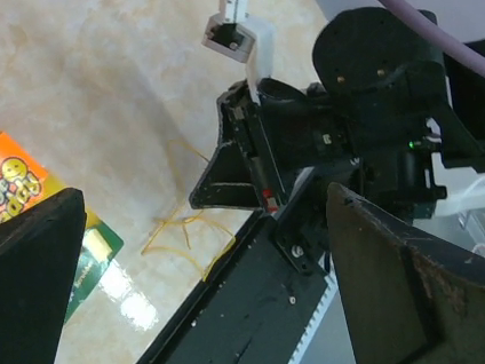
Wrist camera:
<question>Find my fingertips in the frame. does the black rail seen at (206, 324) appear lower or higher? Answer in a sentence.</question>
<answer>In the frame, the black rail seen at (206, 324) appears lower than the fingertips.</answer>
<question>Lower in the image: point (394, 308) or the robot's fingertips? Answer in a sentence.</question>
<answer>Point (394, 308) is lower in the image.</answer>
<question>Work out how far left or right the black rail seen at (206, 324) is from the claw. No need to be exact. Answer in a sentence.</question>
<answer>The side offset from the fingertips to the black rail seen at (206, 324) works out to 4 mm to the right.</answer>
